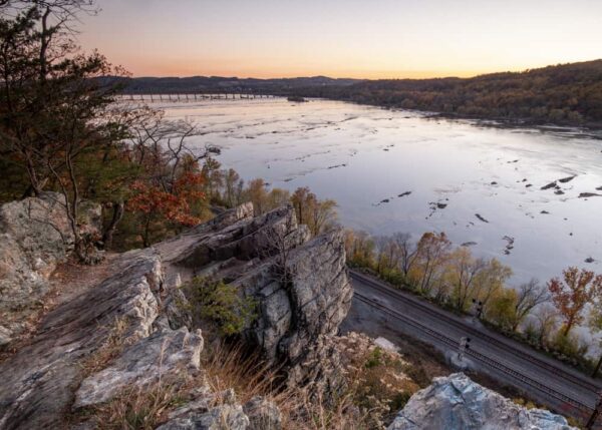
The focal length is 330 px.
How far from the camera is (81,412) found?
4.03 m

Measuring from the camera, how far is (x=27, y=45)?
9.95m

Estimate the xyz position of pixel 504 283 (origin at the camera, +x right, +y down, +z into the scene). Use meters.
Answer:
(19.57, 6.57, 31.67)

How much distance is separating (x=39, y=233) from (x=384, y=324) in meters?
25.4

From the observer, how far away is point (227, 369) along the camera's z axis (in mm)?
5980

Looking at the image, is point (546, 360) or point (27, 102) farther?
point (546, 360)

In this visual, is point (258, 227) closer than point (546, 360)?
Yes

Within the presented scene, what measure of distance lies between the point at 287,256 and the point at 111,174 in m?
8.94

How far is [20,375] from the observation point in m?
5.39

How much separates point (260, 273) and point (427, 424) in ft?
26.6

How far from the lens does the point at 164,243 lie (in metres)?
16.7

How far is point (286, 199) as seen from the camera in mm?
44125

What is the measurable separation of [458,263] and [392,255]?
6.87m

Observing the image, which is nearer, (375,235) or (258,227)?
(258,227)

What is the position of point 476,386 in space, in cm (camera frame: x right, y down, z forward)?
(351, 344, 659)

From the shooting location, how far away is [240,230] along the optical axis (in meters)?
16.0

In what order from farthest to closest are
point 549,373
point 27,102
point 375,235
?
point 375,235 → point 549,373 → point 27,102

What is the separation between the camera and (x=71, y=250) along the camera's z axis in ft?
34.8

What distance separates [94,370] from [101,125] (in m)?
12.5

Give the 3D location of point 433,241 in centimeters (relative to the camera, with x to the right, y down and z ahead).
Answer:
(1374, 270, 3397)

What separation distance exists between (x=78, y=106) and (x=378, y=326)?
2554cm

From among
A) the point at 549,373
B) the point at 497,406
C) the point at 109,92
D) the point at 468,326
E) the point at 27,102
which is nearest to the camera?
the point at 497,406

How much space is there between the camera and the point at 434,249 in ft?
113
